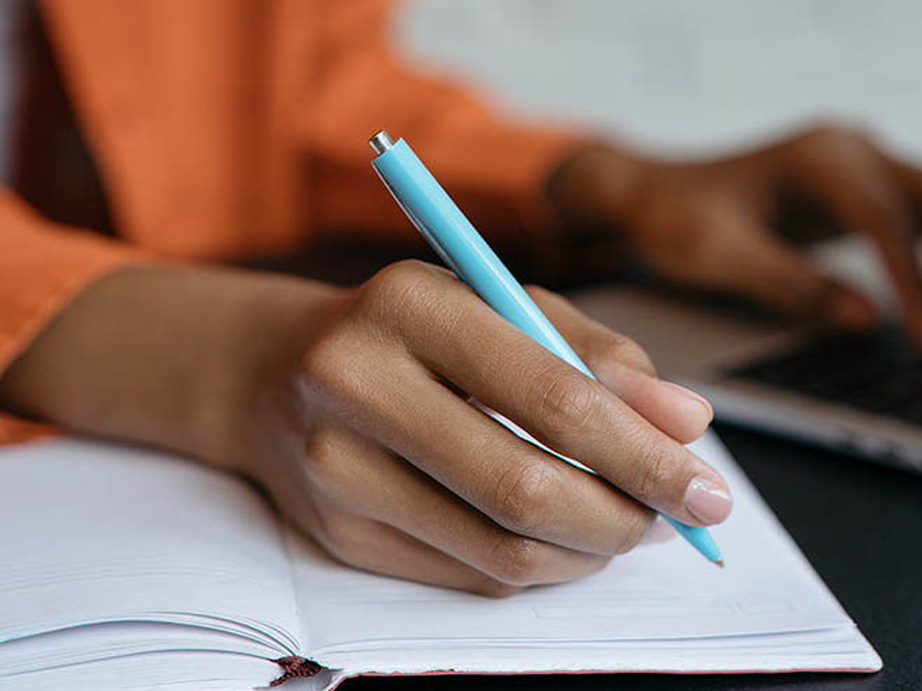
Between pixel column 2, row 318 and the light blue pen at column 486, row 279, the distance is 18.4 cm.
The segment joining pixel column 338, row 407 and the notebook page at column 586, row 603 has a length of 8.1 cm.
In this image, the depth of the light blue pen at column 486, row 279 is roughly 38.6 cm.
In this image, the depth of the notebook page at column 586, row 603 is roughly 39.4 cm.
